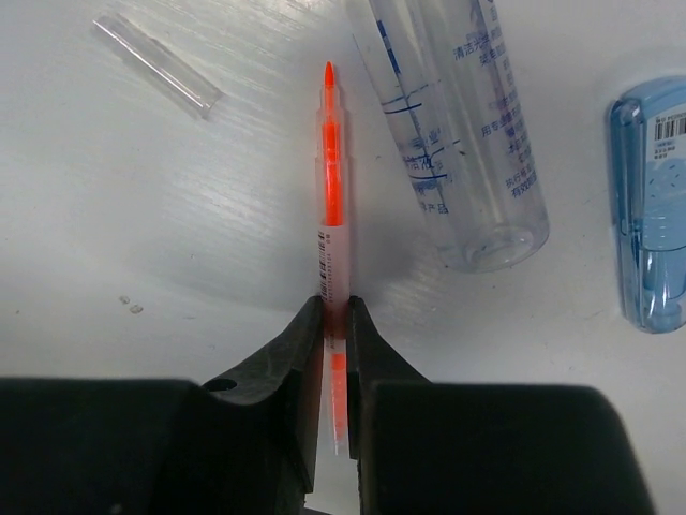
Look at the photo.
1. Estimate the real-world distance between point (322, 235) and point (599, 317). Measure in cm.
about 10.5 centimeters
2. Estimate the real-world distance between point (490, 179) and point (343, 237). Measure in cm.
about 4.8 centimeters
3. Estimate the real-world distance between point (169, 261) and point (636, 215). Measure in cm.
about 14.7 centimeters
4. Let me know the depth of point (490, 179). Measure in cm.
about 10.3 centimeters
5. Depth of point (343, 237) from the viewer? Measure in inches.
about 5.2 inches
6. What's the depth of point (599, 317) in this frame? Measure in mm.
about 151 millimeters
